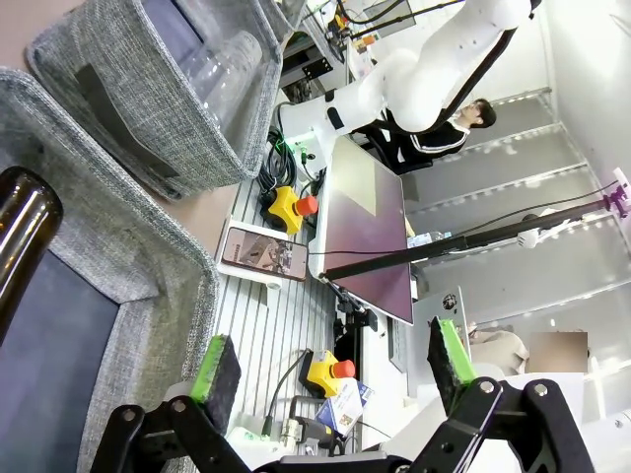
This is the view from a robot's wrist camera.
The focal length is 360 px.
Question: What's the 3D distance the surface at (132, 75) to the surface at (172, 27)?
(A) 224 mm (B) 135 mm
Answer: (A) 224 mm

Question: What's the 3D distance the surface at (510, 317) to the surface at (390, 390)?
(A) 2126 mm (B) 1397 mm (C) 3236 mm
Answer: (A) 2126 mm

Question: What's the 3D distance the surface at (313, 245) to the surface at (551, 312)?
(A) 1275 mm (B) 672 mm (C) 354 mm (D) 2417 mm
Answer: (D) 2417 mm

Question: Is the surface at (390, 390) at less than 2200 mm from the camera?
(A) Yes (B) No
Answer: (A) Yes

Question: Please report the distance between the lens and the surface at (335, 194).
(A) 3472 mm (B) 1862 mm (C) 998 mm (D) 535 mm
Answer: (C) 998 mm

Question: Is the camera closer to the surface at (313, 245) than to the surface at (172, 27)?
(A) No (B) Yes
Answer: (A) No

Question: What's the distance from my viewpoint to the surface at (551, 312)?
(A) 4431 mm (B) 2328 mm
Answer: (B) 2328 mm

